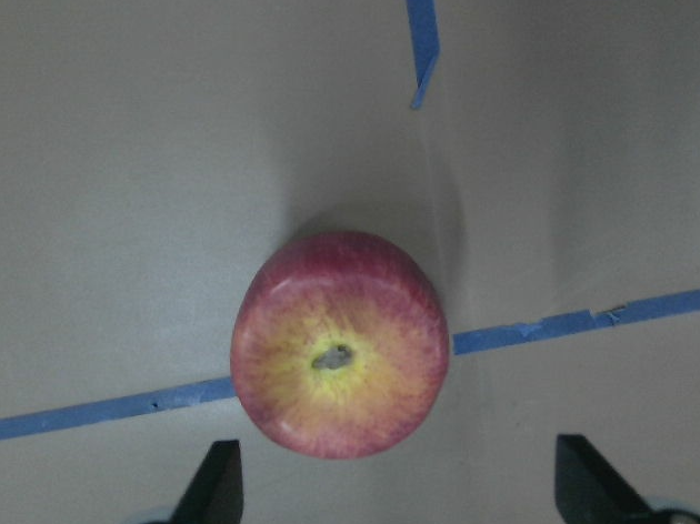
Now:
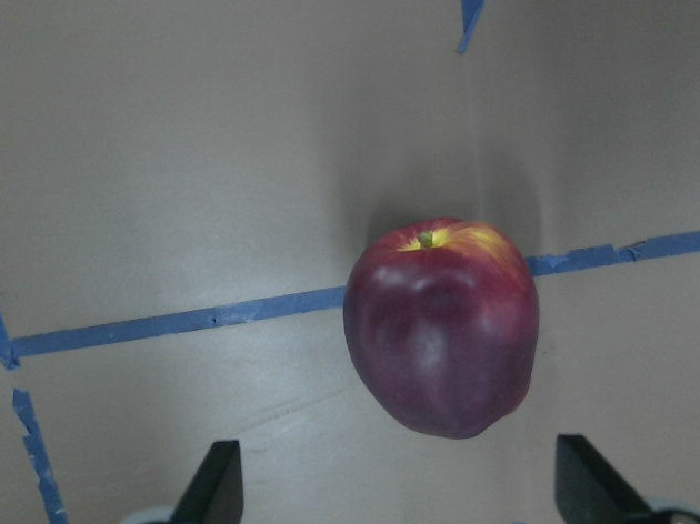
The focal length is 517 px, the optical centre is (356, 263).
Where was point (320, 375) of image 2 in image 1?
[275, 457]
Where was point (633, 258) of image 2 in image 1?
[612, 323]
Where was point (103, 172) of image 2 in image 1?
[20, 251]
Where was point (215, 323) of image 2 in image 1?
[156, 408]
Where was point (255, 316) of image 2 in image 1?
[200, 399]
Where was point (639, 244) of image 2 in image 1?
[618, 309]
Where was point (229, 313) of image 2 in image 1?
[172, 397]
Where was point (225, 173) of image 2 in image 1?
[156, 248]
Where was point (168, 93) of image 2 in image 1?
[86, 163]
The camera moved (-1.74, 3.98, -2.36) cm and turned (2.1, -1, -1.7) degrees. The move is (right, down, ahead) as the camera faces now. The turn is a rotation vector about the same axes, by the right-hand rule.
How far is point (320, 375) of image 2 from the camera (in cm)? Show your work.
Match in image 1: (275, 457)
Lens distortion: small
With the camera's turn undone = (275, 457) rotated by (-2.1, 1, 1.7) degrees = (277, 476)
Shift in y = 476 − 375 = 101 px
Pixels from centre = 476 − 263 = 213 px
Depth = (focal length × move down − pixels from centre × move ahead) ÷ shift = (517 × 3.98 − 213 × (-2.36)) ÷ 101 = (2057.66 − (-502.68)) ÷ 101 = 2560.34 ÷ 101 = 25.3 cm
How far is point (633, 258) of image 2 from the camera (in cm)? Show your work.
Match in image 1: (612, 323)
Lens distortion: small
With the camera's turn undone = (612, 323) rotated by (-2.1, 1, 1.7) degrees = (623, 351)
Shift in y = 351 − 258 = 93 px
Pixels from centre = 351 − 263 = 88 px
Depth = (focal length × move down − pixels from centre × move ahead) ÷ shift = (517 × 3.98 − 88 × (-2.36)) ÷ 93 = (2057.66 − (-207.68)) ÷ 93 = 2265.34 ÷ 93 = 24.4 cm
